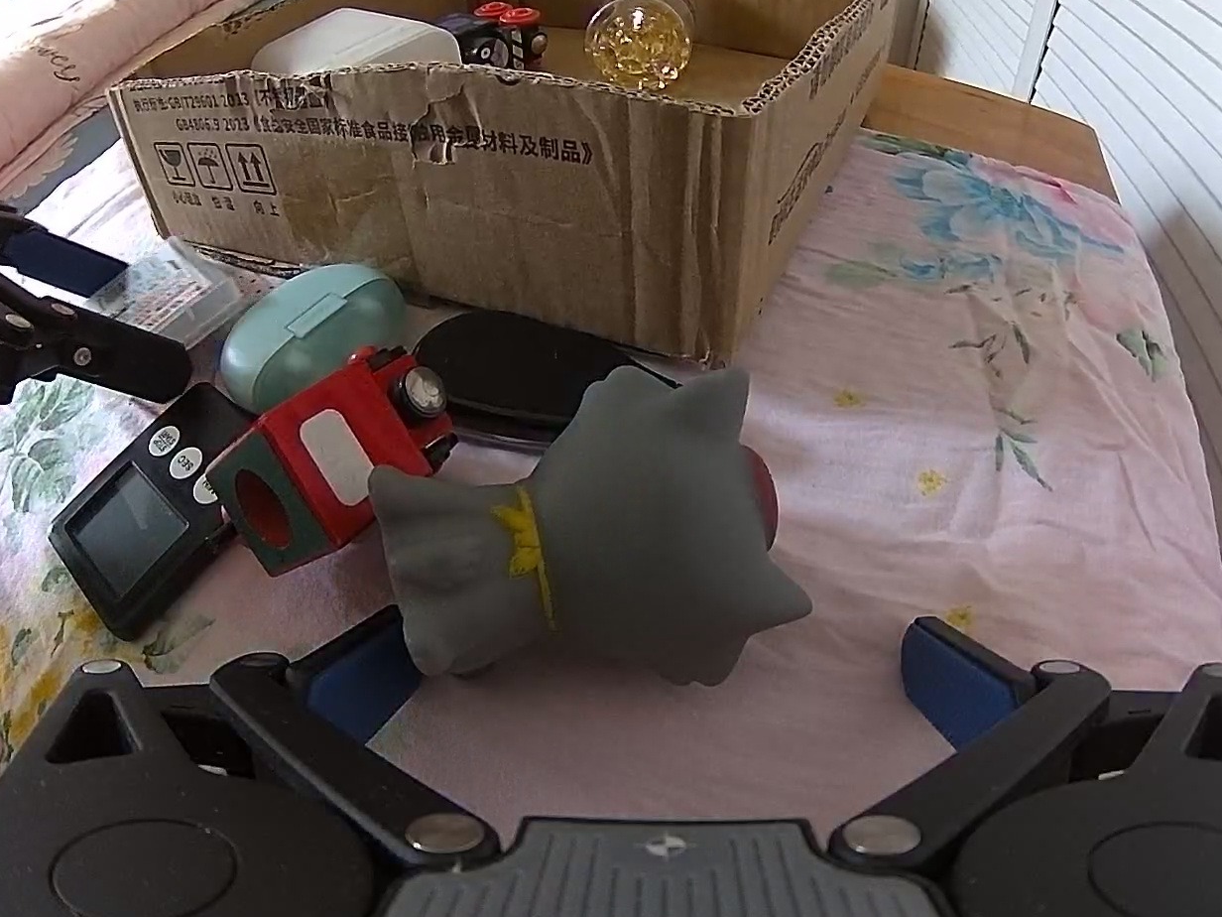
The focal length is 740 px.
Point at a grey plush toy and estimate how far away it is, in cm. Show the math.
Position in the image: (612, 543)
Endpoints: (396, 602), (765, 499)
Size in the image = √((765 − 396)² + (602 − 499)²) = 383 px
True size ≈ 6.7 cm
Depth = focal length × true size ÷ size in the image = 740 × 6.7 ÷ 383 = 12.9 cm
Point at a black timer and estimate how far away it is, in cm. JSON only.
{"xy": [134, 521], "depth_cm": 15.7}
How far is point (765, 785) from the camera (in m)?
0.129
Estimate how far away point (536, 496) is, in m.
0.127
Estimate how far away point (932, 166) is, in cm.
28.4
